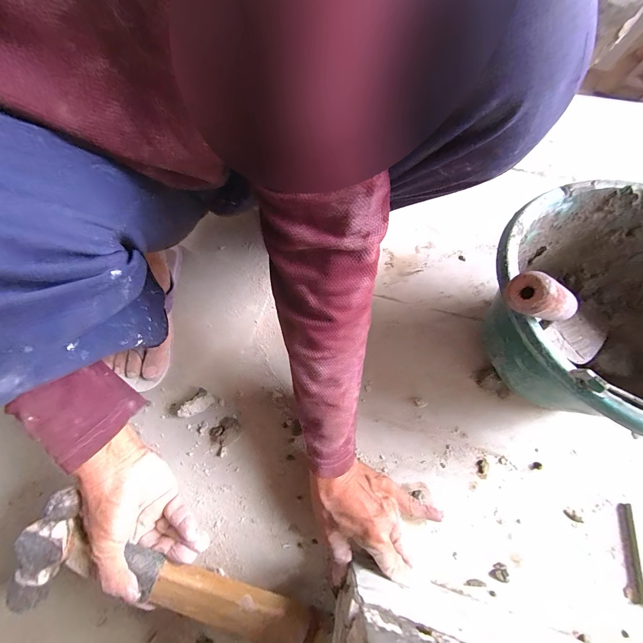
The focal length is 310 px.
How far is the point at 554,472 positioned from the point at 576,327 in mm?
180

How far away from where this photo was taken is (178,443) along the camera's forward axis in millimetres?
402

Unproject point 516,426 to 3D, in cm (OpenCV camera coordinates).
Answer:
(25.4, 13.7, 39.9)

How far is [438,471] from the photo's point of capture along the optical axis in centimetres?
38.3

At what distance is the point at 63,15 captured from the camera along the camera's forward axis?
13.9 cm

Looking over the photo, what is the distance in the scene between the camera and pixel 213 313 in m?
0.477

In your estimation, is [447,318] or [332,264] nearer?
[332,264]

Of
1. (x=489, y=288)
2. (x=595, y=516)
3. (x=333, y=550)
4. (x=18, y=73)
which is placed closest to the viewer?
(x=18, y=73)

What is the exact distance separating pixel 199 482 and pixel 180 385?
0.130 m

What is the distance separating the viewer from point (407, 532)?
0.360m

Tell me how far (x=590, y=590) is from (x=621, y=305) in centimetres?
33.1

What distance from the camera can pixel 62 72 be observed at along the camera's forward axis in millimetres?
155

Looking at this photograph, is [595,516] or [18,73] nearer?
[18,73]

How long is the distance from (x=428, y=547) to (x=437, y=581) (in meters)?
0.031

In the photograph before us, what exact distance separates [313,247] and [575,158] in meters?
1.362

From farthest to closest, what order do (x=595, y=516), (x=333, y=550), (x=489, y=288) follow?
(x=489, y=288) → (x=595, y=516) → (x=333, y=550)

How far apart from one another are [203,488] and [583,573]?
1.451ft

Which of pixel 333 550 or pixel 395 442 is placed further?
pixel 395 442

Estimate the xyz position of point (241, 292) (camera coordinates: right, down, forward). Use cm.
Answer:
(-12.8, -4.7, 49.4)

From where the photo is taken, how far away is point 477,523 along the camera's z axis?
359mm

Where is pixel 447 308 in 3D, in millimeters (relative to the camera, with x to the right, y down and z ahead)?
(197, -21, 478)

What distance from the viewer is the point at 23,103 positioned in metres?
0.151

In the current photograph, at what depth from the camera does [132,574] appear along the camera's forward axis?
274mm
